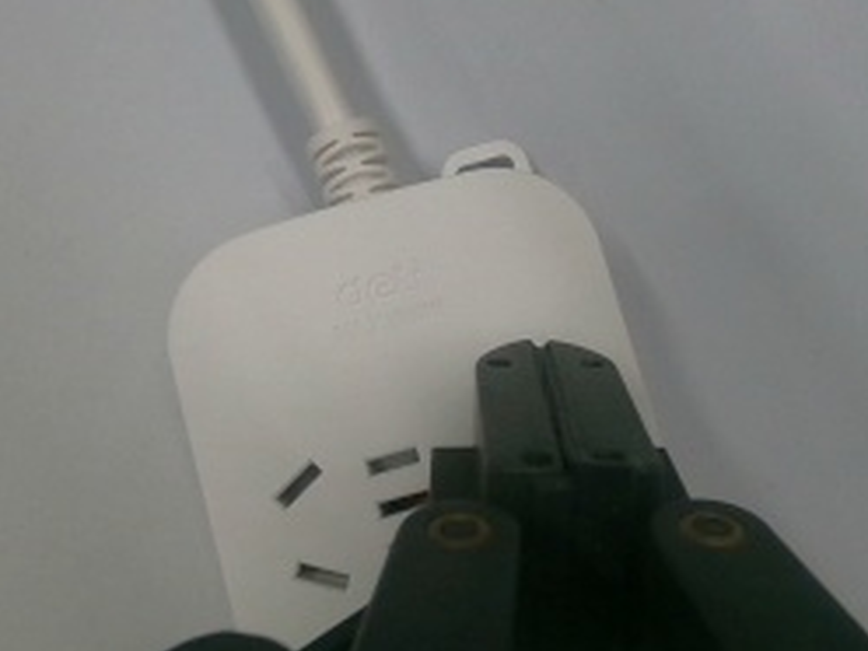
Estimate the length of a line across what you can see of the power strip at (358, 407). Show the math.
True size ≈ 6.3 cm
Opposite edges: (200, 468), (618, 308)
Size in pixels = √((618 - 200)² + (468 - 308)²) = 448 px
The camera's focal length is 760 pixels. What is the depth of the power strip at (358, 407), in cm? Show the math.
Depth = focal length · true size / size in pixels = 760 · 6.3 / 448 = 10.7 cm
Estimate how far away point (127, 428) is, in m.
0.139
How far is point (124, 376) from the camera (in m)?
0.140
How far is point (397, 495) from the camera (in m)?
0.106
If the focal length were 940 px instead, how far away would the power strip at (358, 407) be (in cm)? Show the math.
Depth = focal length · true size / size in pixels = 940 · 6.3 / 448 = 13.2 cm
